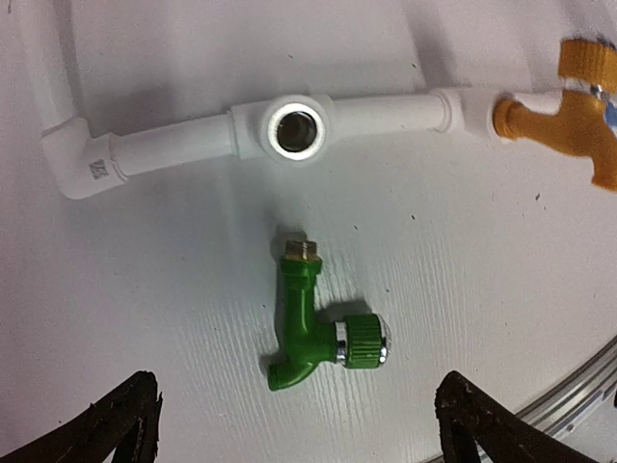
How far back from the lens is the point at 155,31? around 20 centimetres
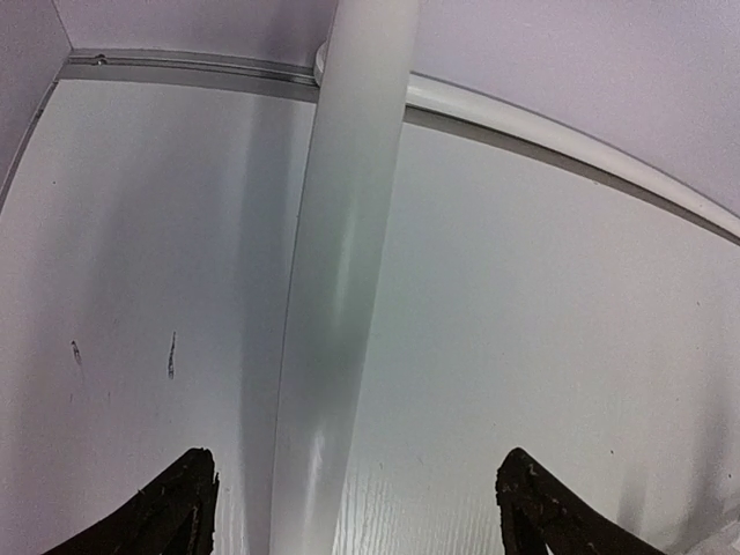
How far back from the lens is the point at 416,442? around 22 centimetres
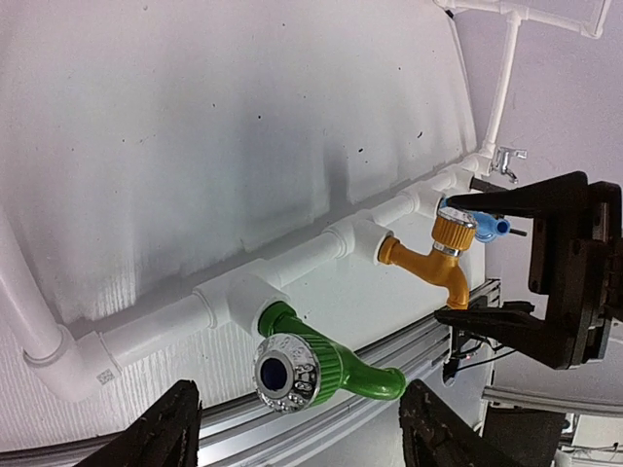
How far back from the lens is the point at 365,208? around 39 centimetres
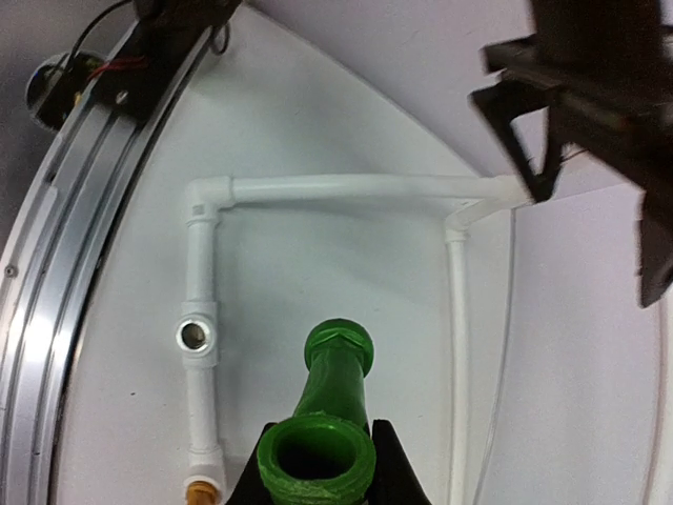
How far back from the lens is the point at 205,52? around 38 centimetres
